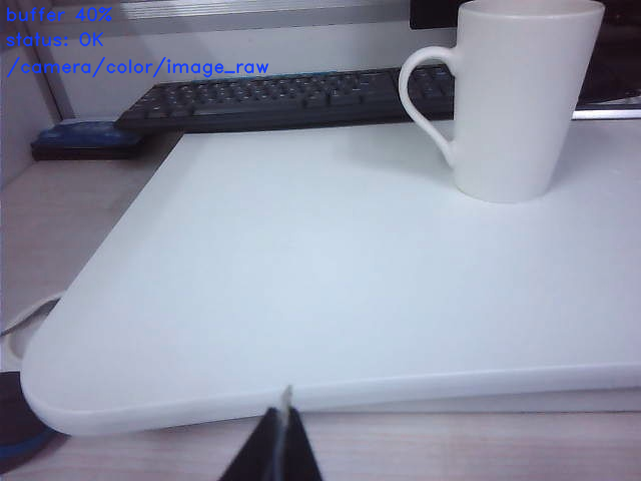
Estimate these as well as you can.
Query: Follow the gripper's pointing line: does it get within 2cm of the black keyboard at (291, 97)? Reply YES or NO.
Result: NO
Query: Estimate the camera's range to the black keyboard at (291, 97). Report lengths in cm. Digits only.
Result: 48.4
